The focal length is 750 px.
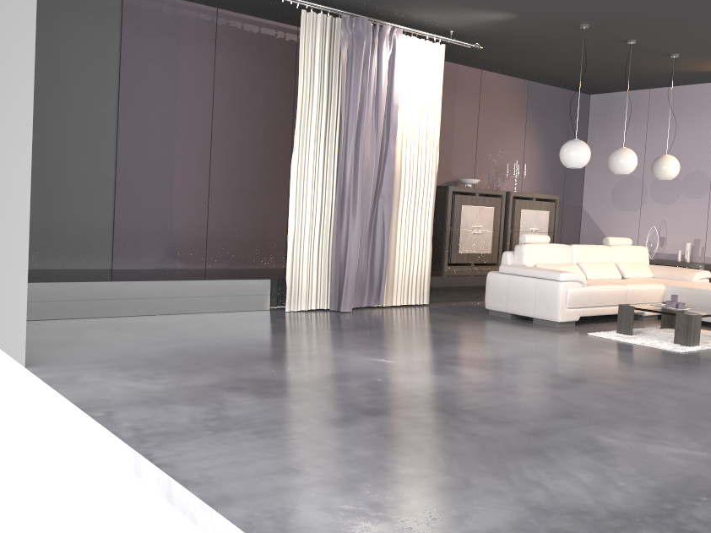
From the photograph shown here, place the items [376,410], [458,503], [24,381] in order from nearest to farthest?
[458,503]
[376,410]
[24,381]

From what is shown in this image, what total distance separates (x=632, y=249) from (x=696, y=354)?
304cm

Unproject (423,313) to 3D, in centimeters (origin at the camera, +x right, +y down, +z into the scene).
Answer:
(69, 48, 758)

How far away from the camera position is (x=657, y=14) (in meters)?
7.05

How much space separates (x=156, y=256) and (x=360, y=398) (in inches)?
161

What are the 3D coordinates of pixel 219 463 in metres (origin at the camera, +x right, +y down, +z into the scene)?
(-0.52, 0.76, 2.90)

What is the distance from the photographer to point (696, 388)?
478 centimetres

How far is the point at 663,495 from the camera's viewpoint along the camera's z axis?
2854 mm

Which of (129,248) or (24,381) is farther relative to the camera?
(129,248)

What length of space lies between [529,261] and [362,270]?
68.2 inches

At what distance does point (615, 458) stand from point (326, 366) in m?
2.02

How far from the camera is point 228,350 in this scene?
5129 millimetres

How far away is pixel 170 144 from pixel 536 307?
3.96m

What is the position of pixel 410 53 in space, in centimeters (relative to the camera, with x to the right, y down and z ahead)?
(58, -222, 778)

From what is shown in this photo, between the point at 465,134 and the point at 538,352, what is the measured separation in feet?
16.2

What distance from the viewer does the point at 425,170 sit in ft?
26.6

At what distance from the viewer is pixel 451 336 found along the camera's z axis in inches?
247

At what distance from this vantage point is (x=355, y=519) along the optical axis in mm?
2461

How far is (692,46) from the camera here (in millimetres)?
8188

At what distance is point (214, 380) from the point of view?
13.9 feet

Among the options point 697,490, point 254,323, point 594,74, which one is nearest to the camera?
point 697,490

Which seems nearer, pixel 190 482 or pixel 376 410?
pixel 190 482

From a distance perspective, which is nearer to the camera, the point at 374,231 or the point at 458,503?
the point at 458,503
